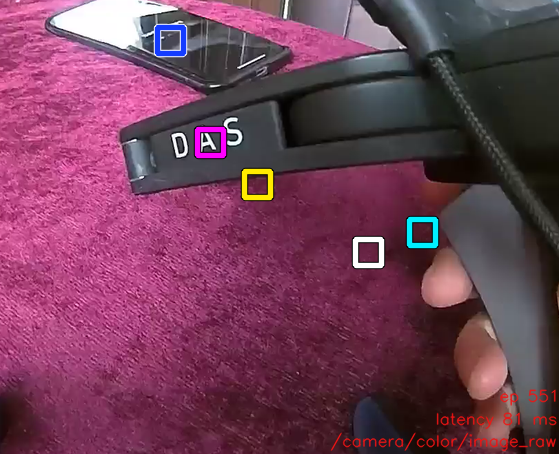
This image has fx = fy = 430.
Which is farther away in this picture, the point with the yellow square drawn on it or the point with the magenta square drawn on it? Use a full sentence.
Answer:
Ranking the point with the yellow square drawn on it and the point with the magenta square drawn on it by depth, the farther comes out as the point with the yellow square drawn on it.
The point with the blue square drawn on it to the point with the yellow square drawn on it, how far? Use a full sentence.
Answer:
Straight-line distance, the point with the blue square drawn on it to the point with the yellow square drawn on it: 13.0 centimeters.
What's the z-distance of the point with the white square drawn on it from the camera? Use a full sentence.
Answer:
The depth at the point with the white square drawn on it is 15.4 centimeters.
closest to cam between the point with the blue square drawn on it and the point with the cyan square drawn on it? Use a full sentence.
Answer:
Of the point with the blue square drawn on it and the point with the cyan square drawn on it, the lower depth value goes to the point with the cyan square drawn on it.
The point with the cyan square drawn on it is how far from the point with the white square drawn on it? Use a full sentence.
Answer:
Measured in 3D, the distance from the point with the white square drawn on it to the point with the cyan square drawn on it is 3.1 centimeters.
